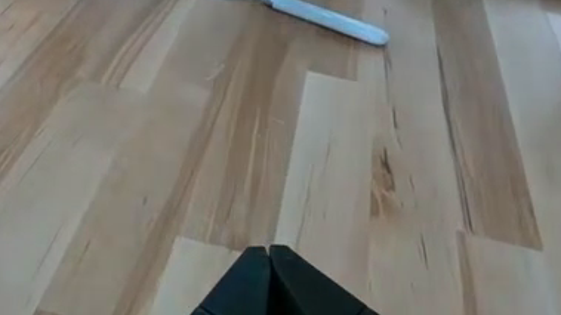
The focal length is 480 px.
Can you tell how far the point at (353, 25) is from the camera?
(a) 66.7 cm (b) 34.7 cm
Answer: (b)
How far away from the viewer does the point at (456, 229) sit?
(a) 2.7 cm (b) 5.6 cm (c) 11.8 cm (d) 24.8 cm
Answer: (d)
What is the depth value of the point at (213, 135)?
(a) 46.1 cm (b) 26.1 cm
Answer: (b)
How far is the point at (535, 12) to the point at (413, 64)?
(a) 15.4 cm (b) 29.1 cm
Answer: (a)
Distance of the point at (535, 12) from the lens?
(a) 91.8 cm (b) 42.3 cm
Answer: (b)
